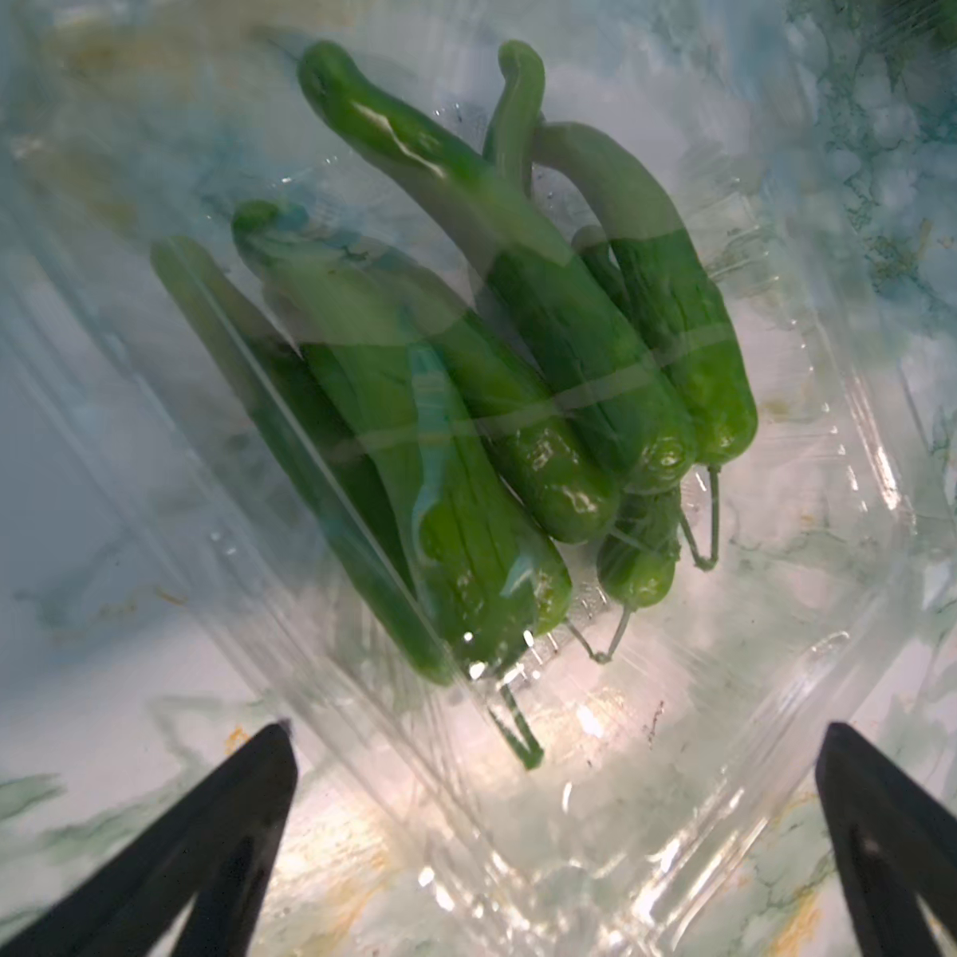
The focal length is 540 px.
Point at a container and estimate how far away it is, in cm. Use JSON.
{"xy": [60, 134], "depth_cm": 10.9}
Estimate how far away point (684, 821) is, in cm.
18.2
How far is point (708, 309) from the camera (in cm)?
13.0
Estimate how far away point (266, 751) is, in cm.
8.7
